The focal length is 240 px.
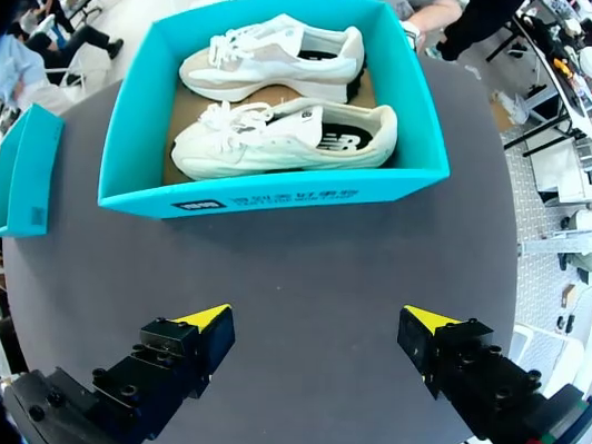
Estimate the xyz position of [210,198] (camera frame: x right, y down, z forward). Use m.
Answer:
(-0.088, -0.024, 0.230)

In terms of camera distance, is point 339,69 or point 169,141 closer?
point 339,69

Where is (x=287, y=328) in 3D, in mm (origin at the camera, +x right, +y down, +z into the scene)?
(-14, 154, 314)

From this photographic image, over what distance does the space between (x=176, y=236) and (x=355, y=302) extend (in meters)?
0.284

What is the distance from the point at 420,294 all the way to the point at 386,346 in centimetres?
9.9

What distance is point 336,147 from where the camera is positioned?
0.287m

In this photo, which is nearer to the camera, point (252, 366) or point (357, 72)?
point (357, 72)

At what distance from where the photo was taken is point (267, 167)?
10.15 inches

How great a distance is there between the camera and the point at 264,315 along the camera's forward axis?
315 millimetres

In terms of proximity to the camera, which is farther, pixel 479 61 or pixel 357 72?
pixel 479 61

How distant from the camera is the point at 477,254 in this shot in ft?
1.058

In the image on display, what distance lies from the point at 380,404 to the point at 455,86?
26.03 inches

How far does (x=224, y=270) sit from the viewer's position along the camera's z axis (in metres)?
0.321

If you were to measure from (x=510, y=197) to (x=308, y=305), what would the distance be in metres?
0.462

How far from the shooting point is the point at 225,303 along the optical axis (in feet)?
1.039

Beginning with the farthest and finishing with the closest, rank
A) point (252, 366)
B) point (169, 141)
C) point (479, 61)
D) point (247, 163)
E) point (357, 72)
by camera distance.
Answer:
point (479, 61)
point (169, 141)
point (252, 366)
point (357, 72)
point (247, 163)

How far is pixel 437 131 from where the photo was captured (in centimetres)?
19.9

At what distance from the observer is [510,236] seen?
0.327 m

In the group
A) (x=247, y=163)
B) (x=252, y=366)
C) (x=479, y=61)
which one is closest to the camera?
(x=247, y=163)

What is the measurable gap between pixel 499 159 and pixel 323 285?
449 millimetres

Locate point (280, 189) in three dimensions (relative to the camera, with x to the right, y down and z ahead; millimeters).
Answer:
(-14, -30, 220)

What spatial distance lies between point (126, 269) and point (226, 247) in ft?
0.654

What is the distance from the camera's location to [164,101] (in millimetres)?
308
